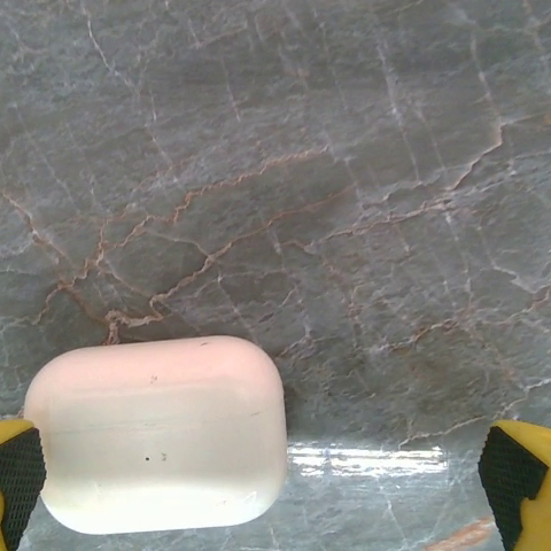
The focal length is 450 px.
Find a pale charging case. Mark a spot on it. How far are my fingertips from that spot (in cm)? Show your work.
Where the fingertips would meet: at (261, 440), depth: about 9.3 cm
Pale charging case: at (164, 433), depth: about 9.7 cm
Forward = object depth - fingertip depth = 9.7 - 9.3 = 0.4 cm
Right of the fingertips: about -2.1 cm
Down from the fingertips: about 0.0 cm
Straight-line distance = sqrt(forward^2 + right^2 + down^2) = sqrt(0.4^2 + (-2.1)^2 + 0.0^2) = 2.1 cm
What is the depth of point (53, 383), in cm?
10.0
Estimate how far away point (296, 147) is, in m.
0.109
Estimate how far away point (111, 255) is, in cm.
11.3
